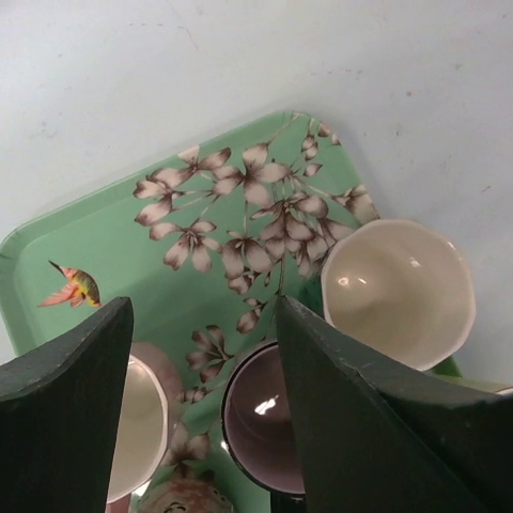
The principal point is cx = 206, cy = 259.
Q1. Estimate the position of the mauve mug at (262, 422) with respect to the gripper's fingertips: three numbers x, y, z in centimeters, camera axes x right, y down, z forward.
A1. [4.2, 10.3, 15.7]

